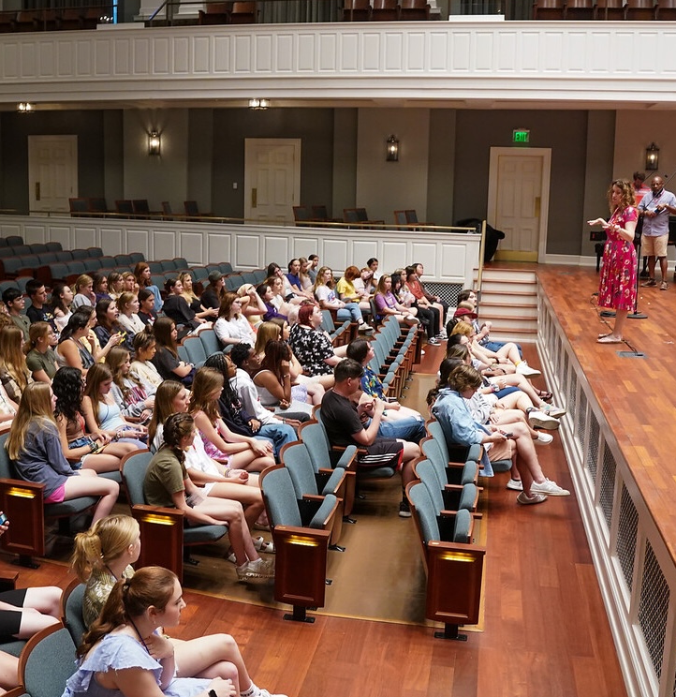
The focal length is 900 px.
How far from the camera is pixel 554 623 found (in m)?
4.35

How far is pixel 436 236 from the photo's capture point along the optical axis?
1439 cm

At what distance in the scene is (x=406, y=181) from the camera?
1741cm

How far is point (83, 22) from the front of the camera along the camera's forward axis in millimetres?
15700

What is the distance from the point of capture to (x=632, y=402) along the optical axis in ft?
19.2

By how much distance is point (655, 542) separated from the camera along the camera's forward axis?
3.68 metres

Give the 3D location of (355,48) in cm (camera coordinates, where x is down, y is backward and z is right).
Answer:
(-468, -1406, 27)

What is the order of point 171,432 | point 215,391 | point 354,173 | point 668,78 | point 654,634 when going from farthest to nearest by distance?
point 354,173
point 668,78
point 215,391
point 171,432
point 654,634

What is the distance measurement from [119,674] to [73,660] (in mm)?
284

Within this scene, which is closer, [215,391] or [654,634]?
[654,634]

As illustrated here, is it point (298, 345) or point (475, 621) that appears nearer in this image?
point (475, 621)

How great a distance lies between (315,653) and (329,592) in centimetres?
63

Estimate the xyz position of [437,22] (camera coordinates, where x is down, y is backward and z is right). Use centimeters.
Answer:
(-497, -1375, 152)

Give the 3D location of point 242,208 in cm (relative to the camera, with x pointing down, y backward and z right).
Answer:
(-291, -1870, -199)

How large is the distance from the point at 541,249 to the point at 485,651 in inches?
549

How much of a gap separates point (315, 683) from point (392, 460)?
208cm

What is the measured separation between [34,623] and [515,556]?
288 centimetres

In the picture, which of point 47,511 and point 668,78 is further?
point 668,78

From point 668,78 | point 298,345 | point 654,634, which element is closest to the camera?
point 654,634

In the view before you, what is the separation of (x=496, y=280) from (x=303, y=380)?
27.0 feet

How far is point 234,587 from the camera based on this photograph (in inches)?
181

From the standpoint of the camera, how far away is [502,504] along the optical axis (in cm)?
608

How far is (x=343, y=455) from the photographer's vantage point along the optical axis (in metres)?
5.26
